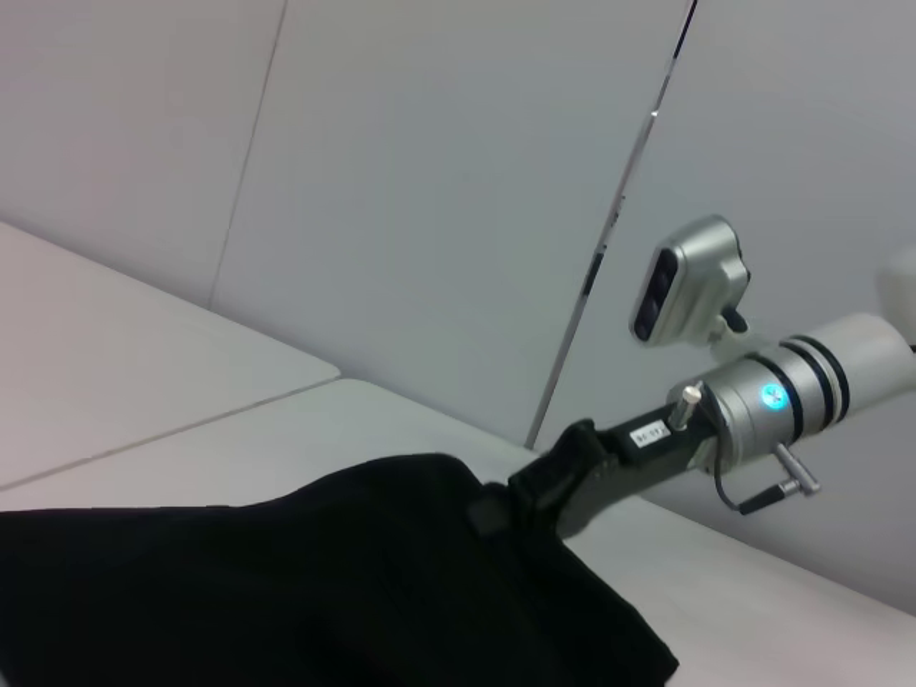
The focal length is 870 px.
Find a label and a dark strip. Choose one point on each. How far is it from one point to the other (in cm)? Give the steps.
Label: pixel (656, 430), depth ~ 50.1 cm
Dark strip: pixel (793, 347), depth ~ 51.5 cm
Difference in the image plane ~ 9.6 cm
Depth difference = 51.5 - 50.1 = 1.4 cm
Total distance = sqrt(difference in the image plane**2 + depth difference**2) = sqrt(9.6**2 + 1.4**2) = 9.7 cm
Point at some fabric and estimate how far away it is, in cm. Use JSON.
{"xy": [358, 578], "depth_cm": 45.5}
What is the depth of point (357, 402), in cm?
82.8
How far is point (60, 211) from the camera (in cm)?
101.1
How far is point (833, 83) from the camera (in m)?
0.738
